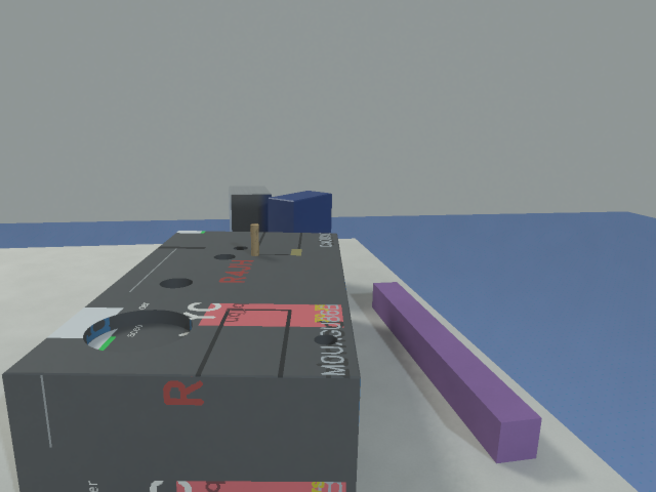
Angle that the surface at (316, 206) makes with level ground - 90°
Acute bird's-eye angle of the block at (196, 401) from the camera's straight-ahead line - 1°
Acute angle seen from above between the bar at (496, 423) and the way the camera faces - 12°
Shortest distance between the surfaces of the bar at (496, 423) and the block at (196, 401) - 32 mm
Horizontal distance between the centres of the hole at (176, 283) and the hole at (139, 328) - 54 mm
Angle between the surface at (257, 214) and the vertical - 0°
